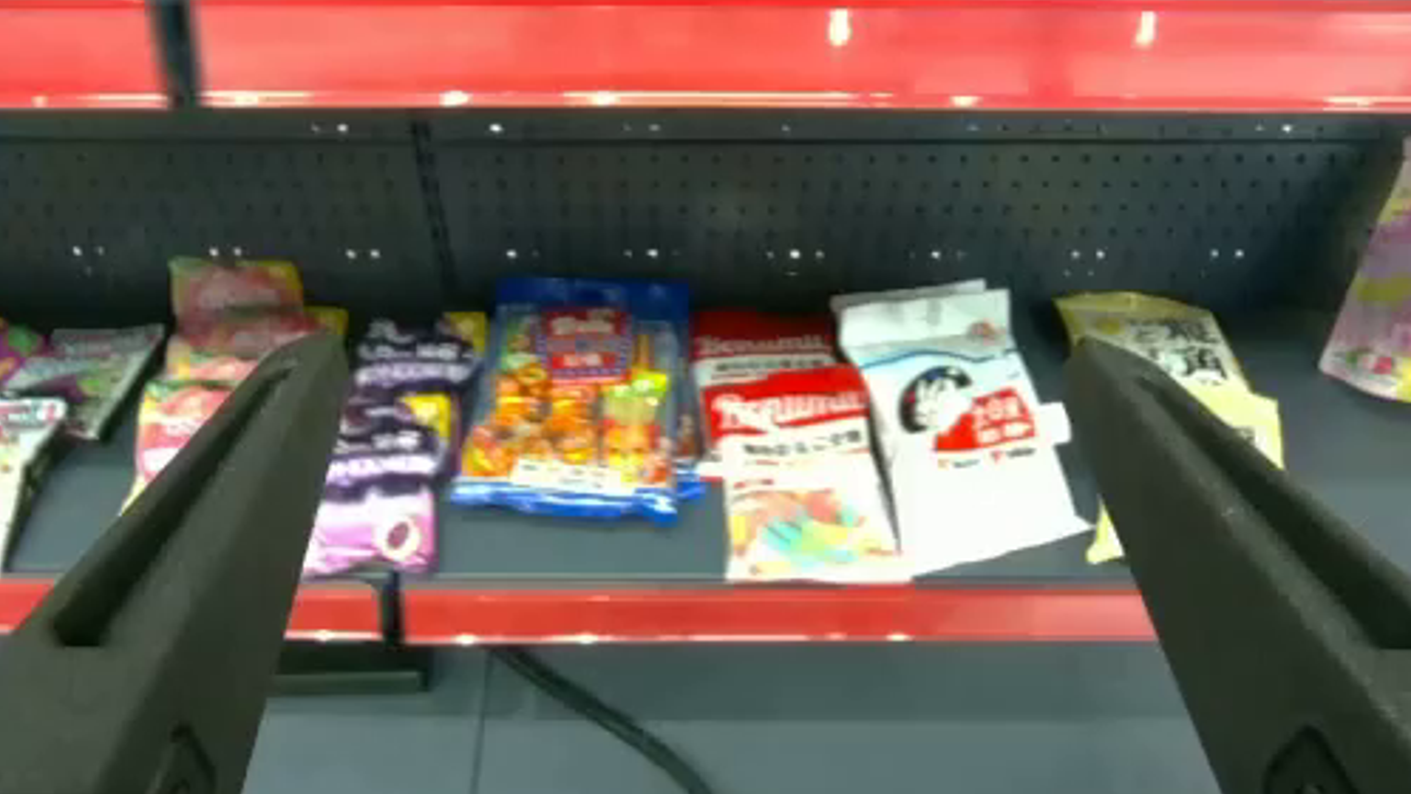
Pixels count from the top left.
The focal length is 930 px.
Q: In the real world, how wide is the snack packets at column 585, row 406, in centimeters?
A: 16.1
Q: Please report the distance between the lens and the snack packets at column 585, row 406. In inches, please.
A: 27.5
